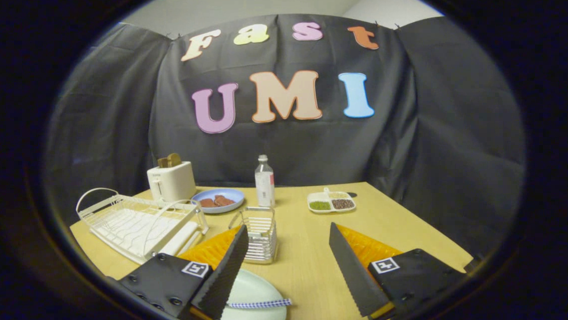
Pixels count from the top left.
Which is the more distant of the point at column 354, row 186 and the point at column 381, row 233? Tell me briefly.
The point at column 354, row 186 is further away.
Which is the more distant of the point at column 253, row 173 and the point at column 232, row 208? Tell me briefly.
The point at column 253, row 173 is further away.
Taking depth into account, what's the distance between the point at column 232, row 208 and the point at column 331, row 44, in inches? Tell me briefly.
About 46.1in, straight-line.
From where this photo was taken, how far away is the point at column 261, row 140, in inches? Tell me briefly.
Its depth is about 35.6in.
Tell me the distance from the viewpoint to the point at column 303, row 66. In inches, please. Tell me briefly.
Depth: 32.1in.
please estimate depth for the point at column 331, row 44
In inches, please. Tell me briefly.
The camera is 30.0in from the point at column 331, row 44.
